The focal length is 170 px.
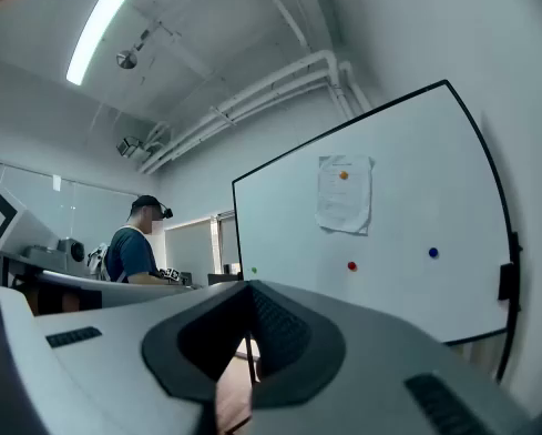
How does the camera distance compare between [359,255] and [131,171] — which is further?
[131,171]

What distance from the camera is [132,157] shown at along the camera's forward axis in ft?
7.503

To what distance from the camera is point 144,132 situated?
8.271 feet

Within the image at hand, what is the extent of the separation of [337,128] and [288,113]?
1.335m

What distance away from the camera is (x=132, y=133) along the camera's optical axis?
2.314 meters

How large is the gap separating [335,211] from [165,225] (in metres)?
2.965

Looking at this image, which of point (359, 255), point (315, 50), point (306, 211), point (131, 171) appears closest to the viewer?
point (359, 255)

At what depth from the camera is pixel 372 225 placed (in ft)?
1.851

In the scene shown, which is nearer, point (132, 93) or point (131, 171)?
point (132, 93)

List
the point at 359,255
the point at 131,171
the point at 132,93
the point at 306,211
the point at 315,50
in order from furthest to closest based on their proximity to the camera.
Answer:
the point at 131,171 > the point at 132,93 > the point at 315,50 > the point at 306,211 > the point at 359,255

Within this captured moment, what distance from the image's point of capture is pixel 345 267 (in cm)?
61.6

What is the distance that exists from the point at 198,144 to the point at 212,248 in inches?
64.46

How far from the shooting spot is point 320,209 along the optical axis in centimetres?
68.5

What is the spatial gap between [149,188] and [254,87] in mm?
2572

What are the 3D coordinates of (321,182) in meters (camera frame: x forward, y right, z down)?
(0.685, 0.214, -0.143)

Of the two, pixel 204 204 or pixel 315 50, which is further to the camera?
pixel 204 204

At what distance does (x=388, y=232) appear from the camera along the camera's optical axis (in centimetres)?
53.1

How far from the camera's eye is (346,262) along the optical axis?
61.5 cm

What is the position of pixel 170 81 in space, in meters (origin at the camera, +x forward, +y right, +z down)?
(1.707, -1.420, -1.970)

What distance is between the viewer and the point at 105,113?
182.0 cm

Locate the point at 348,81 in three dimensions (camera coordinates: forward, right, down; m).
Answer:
(1.346, 0.838, -1.349)

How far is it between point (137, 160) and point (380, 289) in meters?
3.592

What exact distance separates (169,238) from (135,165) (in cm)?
149.6
